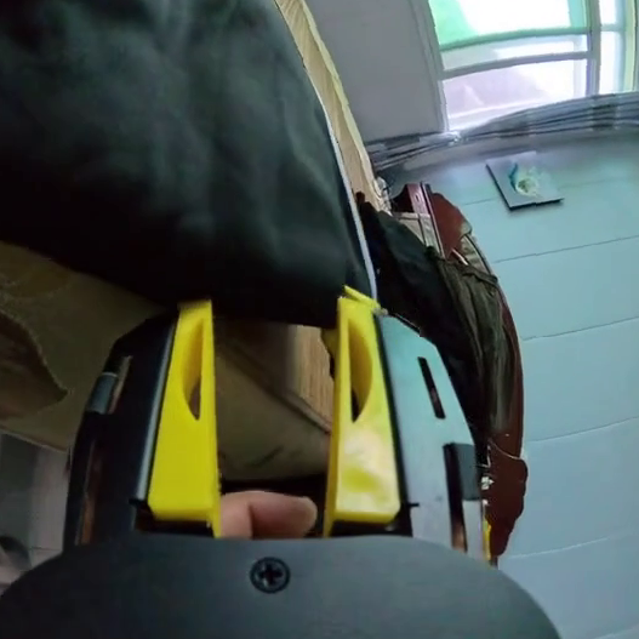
Camera distance of the surface at (514, 523), in meters? Use a full sentence. Looking through the camera, the surface at (514, 523) is about 1.51 m away.
depth of the surface at (427, 233)
(Unit: meters) Use a full sentence. The image puts the surface at (427, 233) at a depth of 2.27 m.
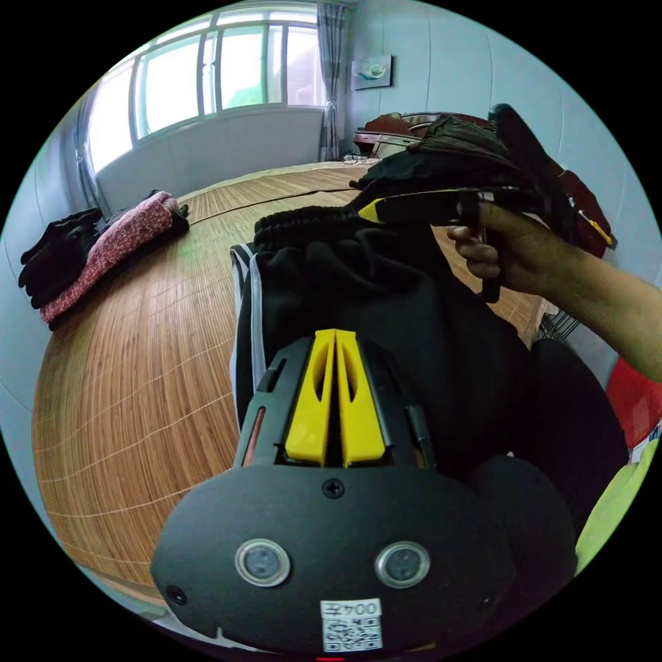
Camera distance of the surface at (492, 289), in meters? Use a full sentence. Looking through the camera, the surface at (492, 289) is about 0.18 m away.
depth of the surface at (458, 487)
(Unit: meters) Use a full sentence. The image puts the surface at (458, 487) at a depth of 0.04 m.
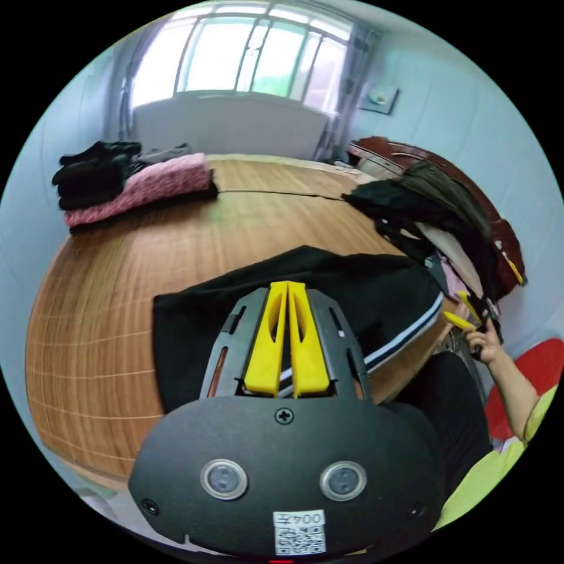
Camera distance of the surface at (240, 155), in meters? Use a full sentence. Looking through the camera, the surface at (240, 155) is about 1.16 m away.
depth of the surface at (398, 162)
(Unit: meters) Use a full sentence. The image puts the surface at (398, 162) at a depth of 1.28 m.
